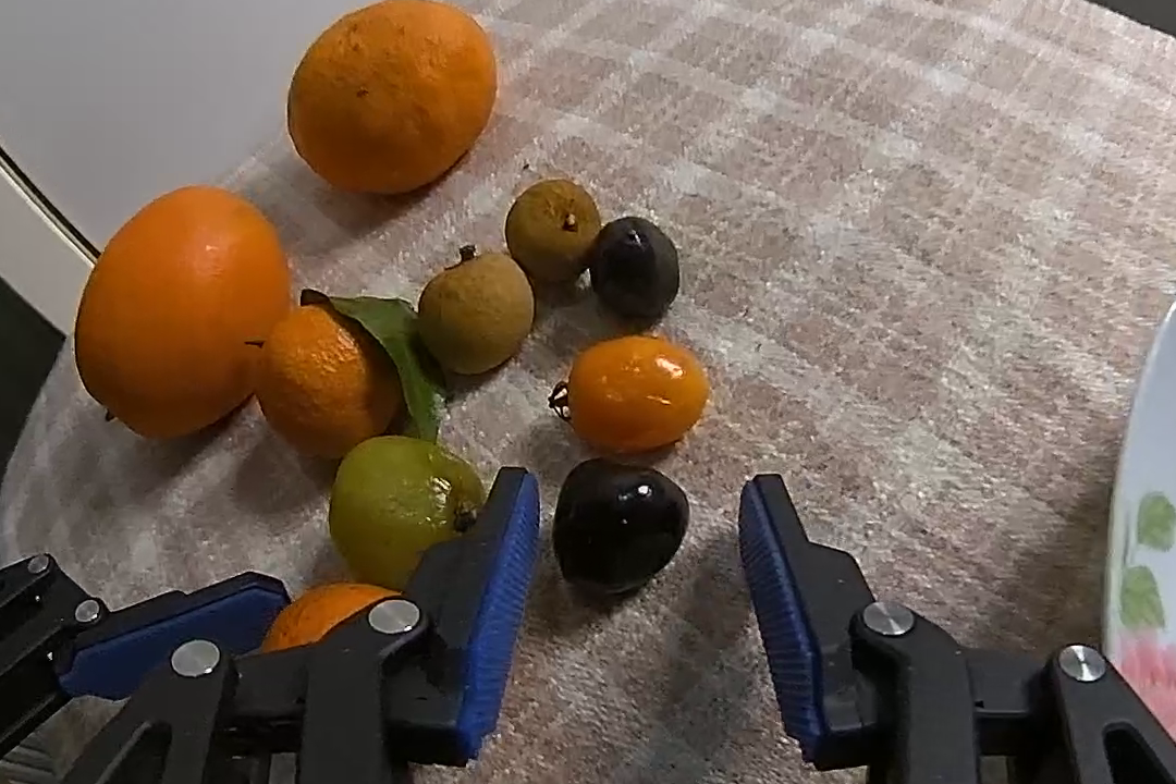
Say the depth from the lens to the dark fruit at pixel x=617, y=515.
Approximately 11.3 cm.
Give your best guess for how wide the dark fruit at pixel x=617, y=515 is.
Roughly 2.3 cm.
